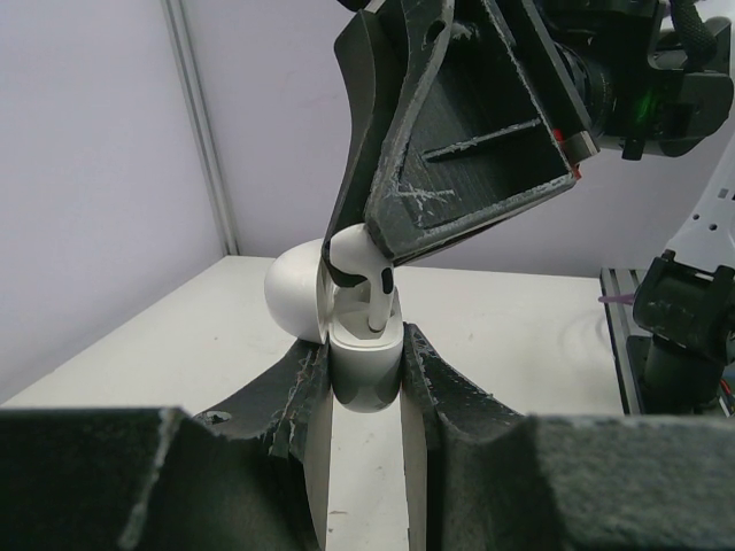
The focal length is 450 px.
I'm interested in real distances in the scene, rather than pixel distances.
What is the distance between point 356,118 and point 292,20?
68.0cm

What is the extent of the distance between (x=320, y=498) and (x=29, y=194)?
2.186 feet

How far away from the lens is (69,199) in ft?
2.09

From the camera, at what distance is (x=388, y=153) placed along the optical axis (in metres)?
0.12

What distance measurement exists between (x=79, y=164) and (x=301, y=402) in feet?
2.36

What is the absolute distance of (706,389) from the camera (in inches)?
16.48

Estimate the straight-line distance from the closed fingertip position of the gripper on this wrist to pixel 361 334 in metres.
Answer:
0.03

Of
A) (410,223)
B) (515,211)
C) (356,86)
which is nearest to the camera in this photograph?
(410,223)

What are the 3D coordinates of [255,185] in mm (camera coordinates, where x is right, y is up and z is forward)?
(-222, 187, 889)

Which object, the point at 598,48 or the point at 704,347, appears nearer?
the point at 598,48

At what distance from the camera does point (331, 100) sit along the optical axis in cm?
76.6

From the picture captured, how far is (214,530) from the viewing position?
4.7 cm

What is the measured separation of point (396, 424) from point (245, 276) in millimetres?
475

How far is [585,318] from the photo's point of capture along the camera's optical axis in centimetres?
60.0

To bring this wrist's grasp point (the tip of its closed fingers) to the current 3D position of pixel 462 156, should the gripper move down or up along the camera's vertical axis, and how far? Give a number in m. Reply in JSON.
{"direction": "up", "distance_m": 0.055}

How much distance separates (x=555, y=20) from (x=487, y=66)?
0.09 m

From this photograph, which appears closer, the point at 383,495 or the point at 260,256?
the point at 383,495

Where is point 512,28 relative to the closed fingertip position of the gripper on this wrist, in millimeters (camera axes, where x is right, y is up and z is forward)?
(53, 110, 13)

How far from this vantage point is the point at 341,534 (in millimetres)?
357

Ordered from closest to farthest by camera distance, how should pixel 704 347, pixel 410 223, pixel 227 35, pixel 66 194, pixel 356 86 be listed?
pixel 410 223 → pixel 356 86 → pixel 704 347 → pixel 66 194 → pixel 227 35

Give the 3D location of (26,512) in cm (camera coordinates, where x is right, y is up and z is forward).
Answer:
(-2.3, -1.6, 3.0)

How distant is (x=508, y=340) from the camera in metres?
0.57

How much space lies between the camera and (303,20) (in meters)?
0.72

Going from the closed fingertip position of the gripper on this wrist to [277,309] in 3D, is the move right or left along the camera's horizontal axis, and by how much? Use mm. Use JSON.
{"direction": "left", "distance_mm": 24}

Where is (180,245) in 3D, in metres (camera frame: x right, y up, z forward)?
(-0.351, 0.065, 0.842)

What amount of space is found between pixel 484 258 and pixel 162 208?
1.890 feet

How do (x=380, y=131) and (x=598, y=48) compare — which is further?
(x=598, y=48)
